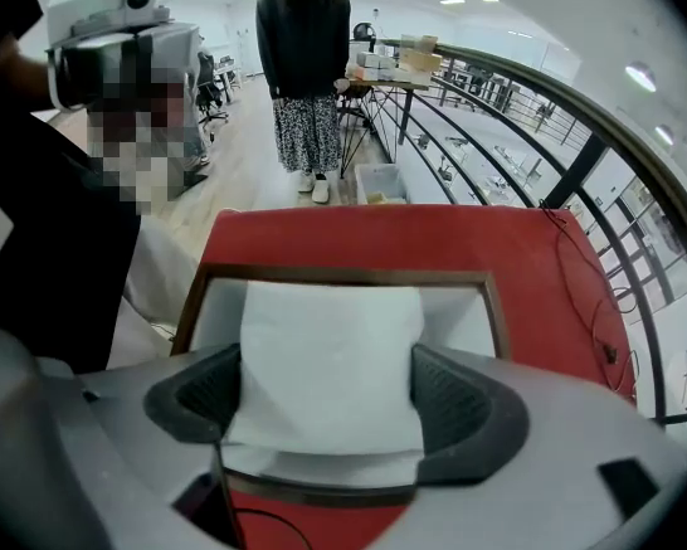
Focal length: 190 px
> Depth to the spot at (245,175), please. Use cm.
Roughly 140.7 cm from the viewpoint.
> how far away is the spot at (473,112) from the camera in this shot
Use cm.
The camera is 250.9 cm from the spot at (473,112).
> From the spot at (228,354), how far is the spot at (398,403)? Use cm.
I get 7.5 cm.
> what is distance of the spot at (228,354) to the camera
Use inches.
That's 2.6 in.
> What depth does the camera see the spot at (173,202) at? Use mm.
1259 mm or so.
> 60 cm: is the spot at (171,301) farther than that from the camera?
Nope
